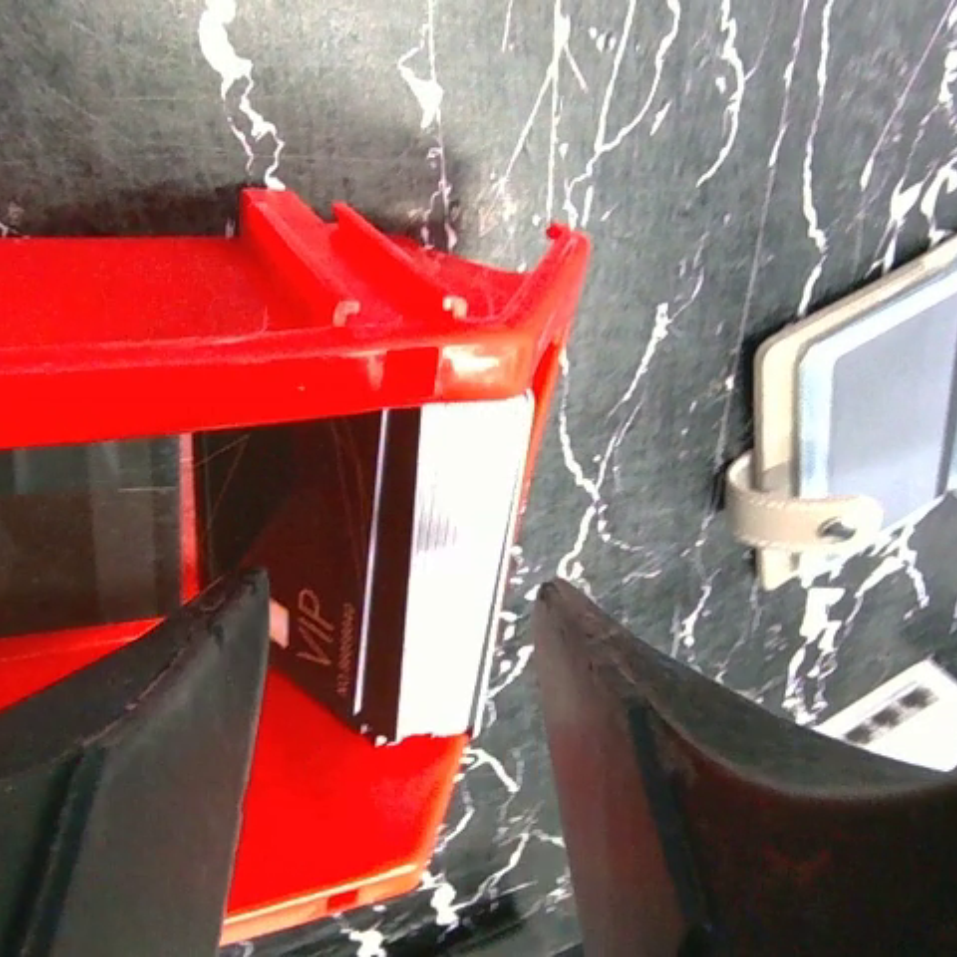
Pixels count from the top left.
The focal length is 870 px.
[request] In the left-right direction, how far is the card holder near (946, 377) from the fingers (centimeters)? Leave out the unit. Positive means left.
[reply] -16.6
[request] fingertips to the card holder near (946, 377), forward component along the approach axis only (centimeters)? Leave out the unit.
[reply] 11.1
